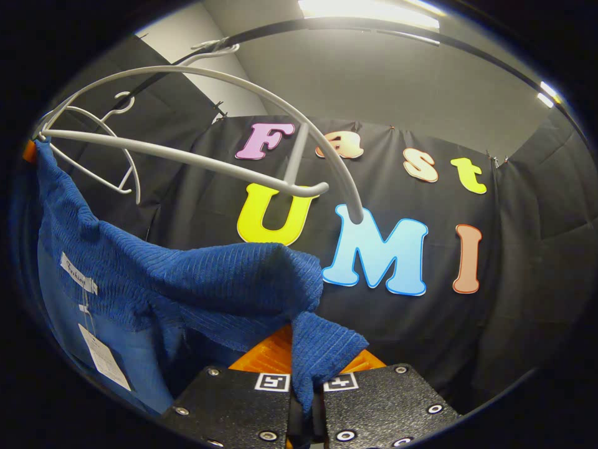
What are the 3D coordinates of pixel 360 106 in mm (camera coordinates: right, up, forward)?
(745, 1680, 2002)

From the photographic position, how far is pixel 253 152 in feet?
3.06

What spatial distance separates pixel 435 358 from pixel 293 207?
829 millimetres

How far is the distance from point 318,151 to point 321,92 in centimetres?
177.2

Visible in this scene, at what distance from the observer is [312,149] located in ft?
2.94

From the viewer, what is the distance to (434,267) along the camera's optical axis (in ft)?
1.68

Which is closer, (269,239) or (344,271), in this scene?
(344,271)

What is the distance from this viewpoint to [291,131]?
0.95 metres

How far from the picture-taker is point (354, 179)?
0.75 meters

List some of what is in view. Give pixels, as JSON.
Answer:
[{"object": "blue garment", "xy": [187, 280]}]

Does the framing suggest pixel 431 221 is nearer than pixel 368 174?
Yes

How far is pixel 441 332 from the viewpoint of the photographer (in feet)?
1.40

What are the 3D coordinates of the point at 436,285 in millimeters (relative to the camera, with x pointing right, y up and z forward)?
(423, -213, 484)

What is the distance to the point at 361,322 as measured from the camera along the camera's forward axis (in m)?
0.47

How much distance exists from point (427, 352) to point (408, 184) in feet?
2.32

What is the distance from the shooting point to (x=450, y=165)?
28.50 inches

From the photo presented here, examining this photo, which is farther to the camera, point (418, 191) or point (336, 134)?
point (336, 134)

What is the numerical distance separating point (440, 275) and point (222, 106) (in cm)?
175.4
